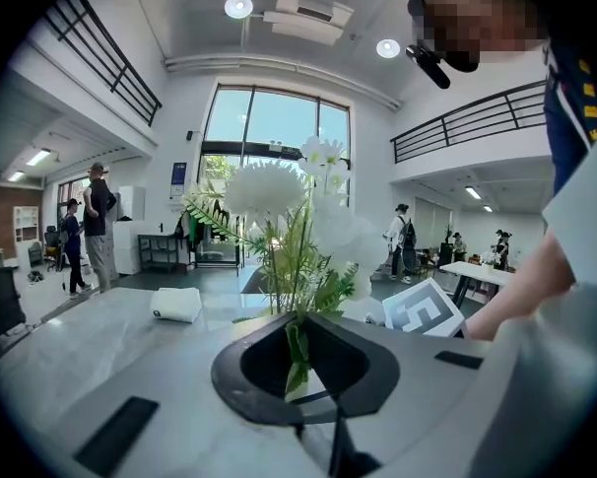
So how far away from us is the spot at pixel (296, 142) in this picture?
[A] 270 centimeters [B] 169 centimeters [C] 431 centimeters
A
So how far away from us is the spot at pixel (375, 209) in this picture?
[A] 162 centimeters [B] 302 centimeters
B
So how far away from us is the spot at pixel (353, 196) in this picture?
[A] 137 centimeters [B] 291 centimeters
B
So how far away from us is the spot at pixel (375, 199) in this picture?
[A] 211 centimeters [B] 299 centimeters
B
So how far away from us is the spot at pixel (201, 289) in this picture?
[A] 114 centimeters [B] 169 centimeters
B
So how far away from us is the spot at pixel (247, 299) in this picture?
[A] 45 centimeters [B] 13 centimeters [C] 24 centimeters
A
